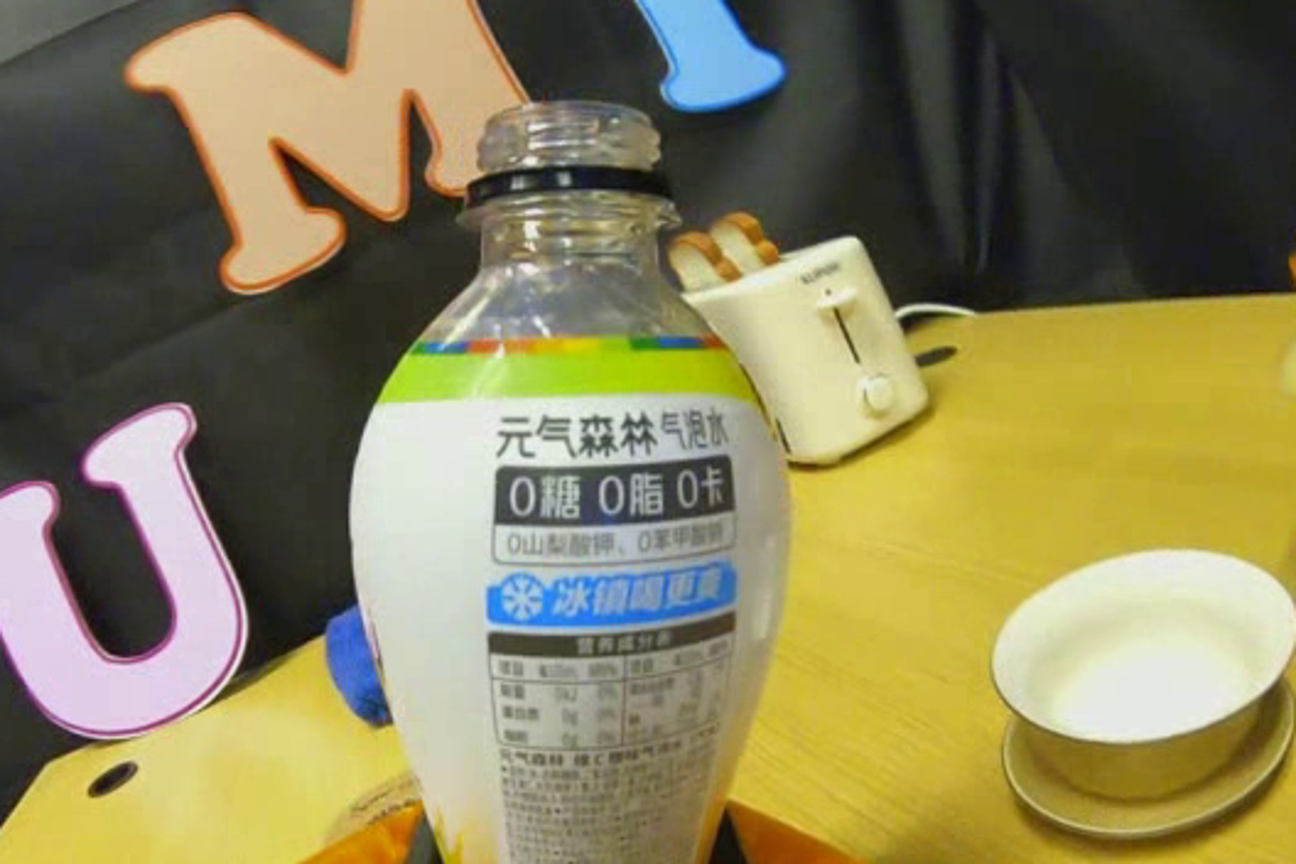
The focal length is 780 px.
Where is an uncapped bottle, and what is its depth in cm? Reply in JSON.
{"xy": [565, 612], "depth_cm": 8.0}
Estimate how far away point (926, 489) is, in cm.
46.3
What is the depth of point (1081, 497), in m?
0.356
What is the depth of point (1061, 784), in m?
0.171
